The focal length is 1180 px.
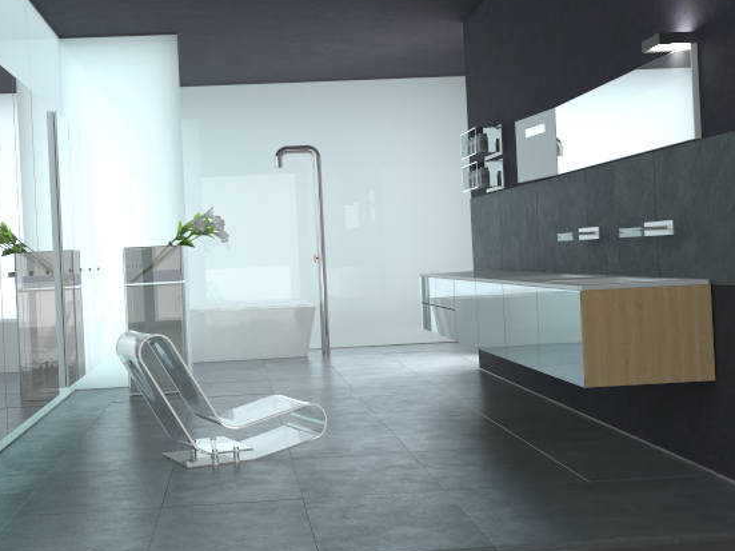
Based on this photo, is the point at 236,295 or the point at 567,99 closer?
the point at 567,99

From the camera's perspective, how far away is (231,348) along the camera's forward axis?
1536 centimetres

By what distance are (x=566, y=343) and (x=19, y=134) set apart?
3742 millimetres

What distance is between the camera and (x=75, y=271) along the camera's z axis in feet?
33.0

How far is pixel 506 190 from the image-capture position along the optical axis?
1125 cm

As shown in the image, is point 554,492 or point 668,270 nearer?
point 554,492

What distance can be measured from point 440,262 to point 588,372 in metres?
10.3

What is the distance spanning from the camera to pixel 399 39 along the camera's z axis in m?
13.7

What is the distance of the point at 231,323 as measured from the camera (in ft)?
50.4

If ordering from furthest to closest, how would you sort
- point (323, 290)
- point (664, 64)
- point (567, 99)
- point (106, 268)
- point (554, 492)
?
point (323, 290)
point (106, 268)
point (567, 99)
point (664, 64)
point (554, 492)

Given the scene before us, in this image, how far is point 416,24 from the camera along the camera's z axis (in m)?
12.9

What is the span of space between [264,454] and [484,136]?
4742 millimetres

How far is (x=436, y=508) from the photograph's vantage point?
607 centimetres

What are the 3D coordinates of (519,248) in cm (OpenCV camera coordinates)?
(138, -24, 1085)

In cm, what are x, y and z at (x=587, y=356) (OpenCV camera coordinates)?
(120, 44, 654)

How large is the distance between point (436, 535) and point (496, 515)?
1.59 ft

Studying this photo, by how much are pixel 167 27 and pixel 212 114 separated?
4.20 meters

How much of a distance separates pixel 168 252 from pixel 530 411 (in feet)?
14.0

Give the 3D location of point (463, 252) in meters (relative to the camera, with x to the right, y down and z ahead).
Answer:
(1.36, -0.32, 16.90)

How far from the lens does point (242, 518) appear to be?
19.8 feet

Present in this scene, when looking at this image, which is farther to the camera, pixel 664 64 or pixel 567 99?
pixel 567 99

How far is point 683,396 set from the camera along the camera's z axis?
7.13 meters

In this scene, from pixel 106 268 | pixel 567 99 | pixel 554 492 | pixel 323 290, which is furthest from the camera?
pixel 323 290
